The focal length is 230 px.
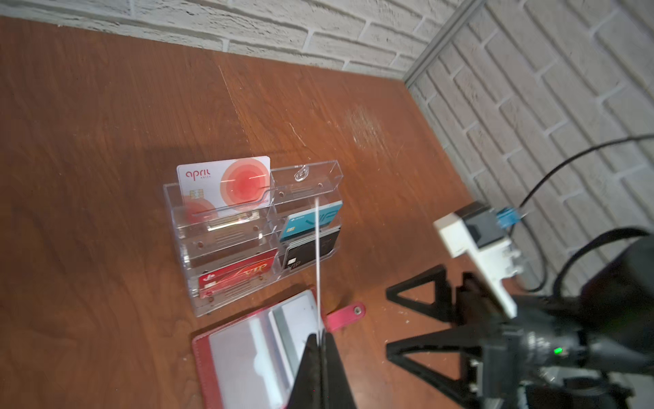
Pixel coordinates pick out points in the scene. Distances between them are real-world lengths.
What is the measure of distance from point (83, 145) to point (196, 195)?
18.2cm

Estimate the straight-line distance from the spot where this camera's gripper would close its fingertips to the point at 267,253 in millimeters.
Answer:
183

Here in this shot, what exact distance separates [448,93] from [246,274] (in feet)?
2.499

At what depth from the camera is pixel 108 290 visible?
0.749 feet

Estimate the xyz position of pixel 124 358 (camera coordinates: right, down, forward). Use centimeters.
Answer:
(-18.6, 12.9, 21.5)

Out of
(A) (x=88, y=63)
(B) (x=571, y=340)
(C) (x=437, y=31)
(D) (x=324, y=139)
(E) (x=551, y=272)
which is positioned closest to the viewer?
(B) (x=571, y=340)

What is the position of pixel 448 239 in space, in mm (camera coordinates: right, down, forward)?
(117, 22, 208)

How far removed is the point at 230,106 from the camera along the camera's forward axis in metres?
0.386

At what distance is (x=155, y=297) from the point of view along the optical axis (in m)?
0.244

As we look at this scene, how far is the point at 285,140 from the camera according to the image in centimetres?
41.5

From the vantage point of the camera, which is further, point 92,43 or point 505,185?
point 505,185

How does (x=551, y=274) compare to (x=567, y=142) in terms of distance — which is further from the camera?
(x=551, y=274)

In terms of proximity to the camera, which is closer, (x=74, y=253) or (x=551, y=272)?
(x=74, y=253)

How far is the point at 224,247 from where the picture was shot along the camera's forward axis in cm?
24.9

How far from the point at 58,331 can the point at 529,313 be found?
0.423m

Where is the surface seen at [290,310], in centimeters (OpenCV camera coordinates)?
(-3.8, 11.3, 28.6)

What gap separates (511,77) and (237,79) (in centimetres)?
66.6

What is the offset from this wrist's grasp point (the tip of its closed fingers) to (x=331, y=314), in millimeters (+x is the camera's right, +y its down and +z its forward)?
(16, 84, 232)

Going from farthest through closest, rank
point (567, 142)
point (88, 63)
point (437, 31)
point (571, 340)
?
1. point (437, 31)
2. point (567, 142)
3. point (88, 63)
4. point (571, 340)

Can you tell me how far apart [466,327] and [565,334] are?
90 mm

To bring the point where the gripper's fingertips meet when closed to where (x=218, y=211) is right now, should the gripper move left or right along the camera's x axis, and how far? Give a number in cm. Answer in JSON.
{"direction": "left", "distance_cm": 10.2}

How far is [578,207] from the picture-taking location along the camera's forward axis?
1.760ft

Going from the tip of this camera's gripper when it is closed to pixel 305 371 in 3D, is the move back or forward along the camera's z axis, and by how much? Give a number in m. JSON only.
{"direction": "back", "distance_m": 0.022}

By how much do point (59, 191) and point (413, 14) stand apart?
75.0 centimetres

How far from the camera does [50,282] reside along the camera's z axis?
21.2 centimetres

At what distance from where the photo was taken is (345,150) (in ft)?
1.581

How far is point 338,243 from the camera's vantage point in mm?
382
